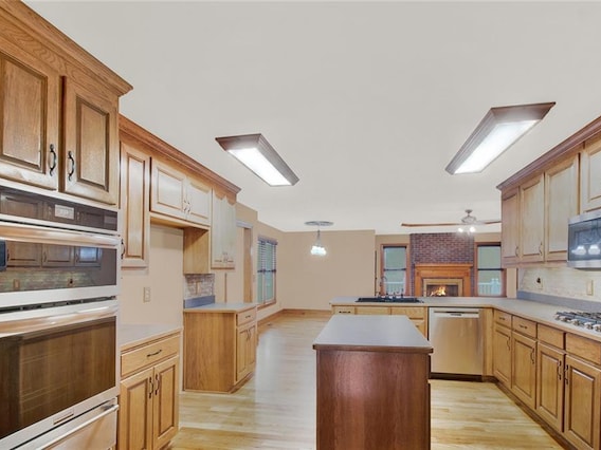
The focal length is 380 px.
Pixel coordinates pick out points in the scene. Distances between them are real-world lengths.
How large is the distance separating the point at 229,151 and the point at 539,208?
9.55 feet

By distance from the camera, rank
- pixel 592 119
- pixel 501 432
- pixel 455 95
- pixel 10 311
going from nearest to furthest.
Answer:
1. pixel 10 311
2. pixel 455 95
3. pixel 592 119
4. pixel 501 432

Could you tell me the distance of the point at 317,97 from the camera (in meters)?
2.09

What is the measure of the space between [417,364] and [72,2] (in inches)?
91.8

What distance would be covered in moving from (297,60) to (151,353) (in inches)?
77.9

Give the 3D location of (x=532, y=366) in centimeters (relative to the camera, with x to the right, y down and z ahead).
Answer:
(197, 120, 318)

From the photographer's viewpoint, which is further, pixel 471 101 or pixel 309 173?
pixel 309 173

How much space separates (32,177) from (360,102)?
5.30 feet

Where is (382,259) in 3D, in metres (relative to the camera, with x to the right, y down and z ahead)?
(2.29, 0.96, 10.52)

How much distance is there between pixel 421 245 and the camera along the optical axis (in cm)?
1011

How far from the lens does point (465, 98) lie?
2.07 meters

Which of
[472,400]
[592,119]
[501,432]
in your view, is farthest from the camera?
[472,400]

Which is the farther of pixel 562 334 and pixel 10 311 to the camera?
pixel 562 334

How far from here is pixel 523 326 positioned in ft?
11.1

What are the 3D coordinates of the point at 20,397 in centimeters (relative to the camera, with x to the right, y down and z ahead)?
(-103, 63, 139)

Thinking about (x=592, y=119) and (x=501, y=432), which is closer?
(x=592, y=119)

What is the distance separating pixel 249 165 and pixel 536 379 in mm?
3006

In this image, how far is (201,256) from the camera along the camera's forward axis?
388 cm

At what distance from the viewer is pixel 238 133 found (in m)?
2.66

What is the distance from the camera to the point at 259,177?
3.86m

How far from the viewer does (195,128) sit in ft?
8.47

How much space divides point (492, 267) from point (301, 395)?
781 cm

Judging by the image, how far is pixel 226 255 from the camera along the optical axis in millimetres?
4331
